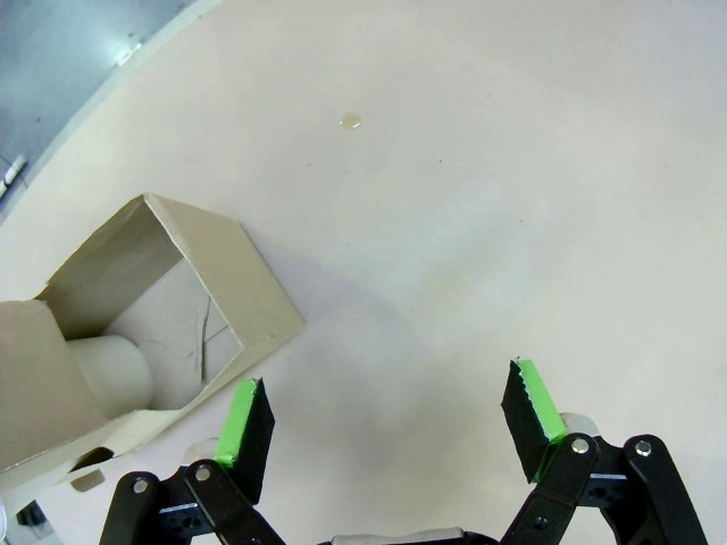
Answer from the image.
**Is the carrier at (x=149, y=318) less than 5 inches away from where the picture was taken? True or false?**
False.

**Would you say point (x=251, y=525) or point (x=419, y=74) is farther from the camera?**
Point (x=419, y=74).

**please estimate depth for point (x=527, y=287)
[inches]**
8.9 inches.

